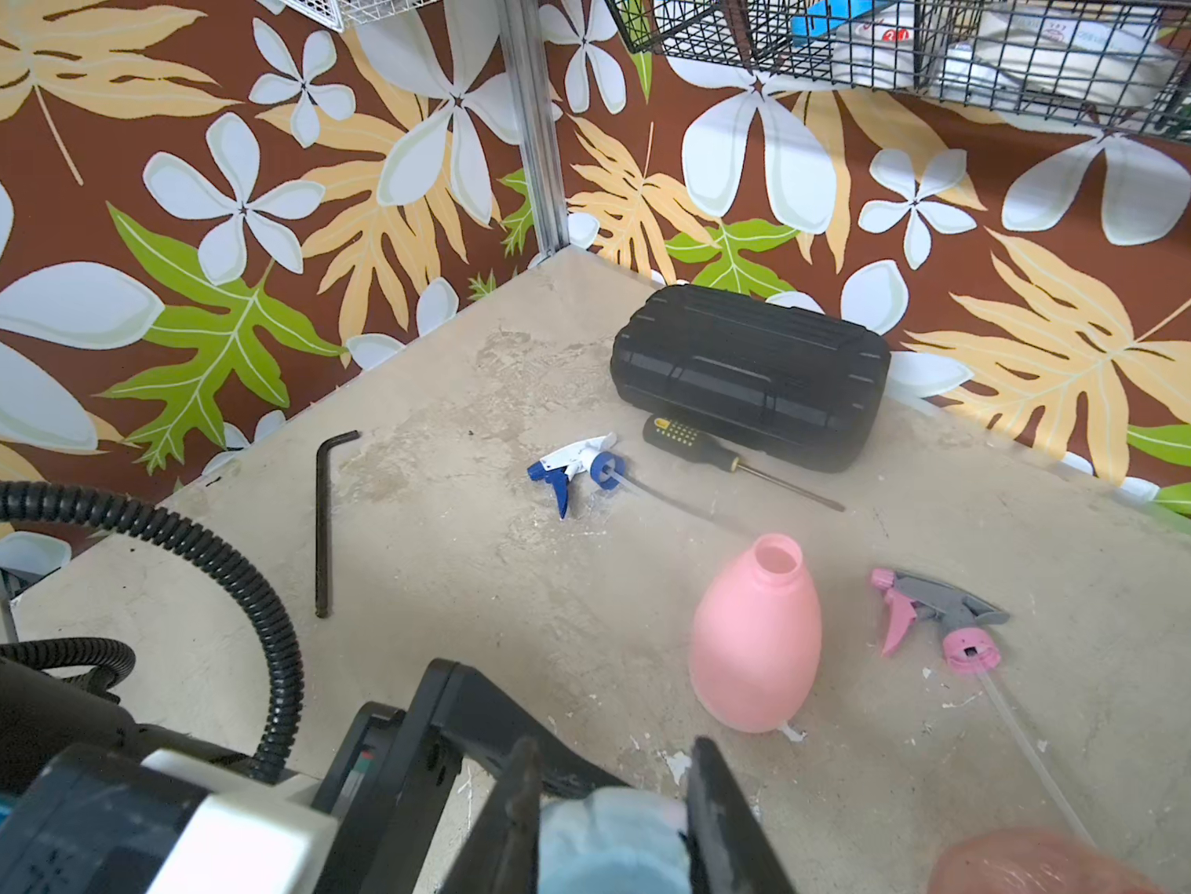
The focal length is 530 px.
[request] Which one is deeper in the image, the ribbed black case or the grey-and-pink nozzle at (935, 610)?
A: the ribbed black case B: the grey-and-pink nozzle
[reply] A
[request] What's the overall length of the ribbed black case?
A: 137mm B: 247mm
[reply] B
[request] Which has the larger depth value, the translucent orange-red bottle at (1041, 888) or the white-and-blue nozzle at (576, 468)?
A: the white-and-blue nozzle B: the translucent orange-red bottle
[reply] A
